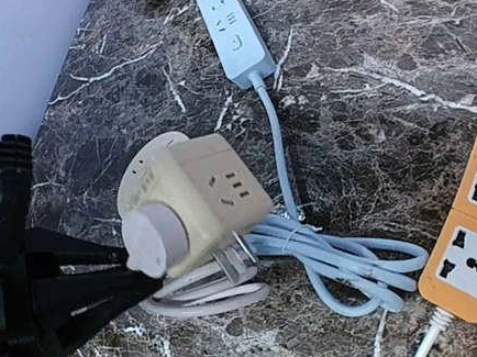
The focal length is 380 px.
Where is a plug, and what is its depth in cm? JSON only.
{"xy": [191, 198], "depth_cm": 18.4}
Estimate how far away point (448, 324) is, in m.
0.194
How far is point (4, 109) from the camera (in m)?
0.629
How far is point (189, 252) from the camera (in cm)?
18.6
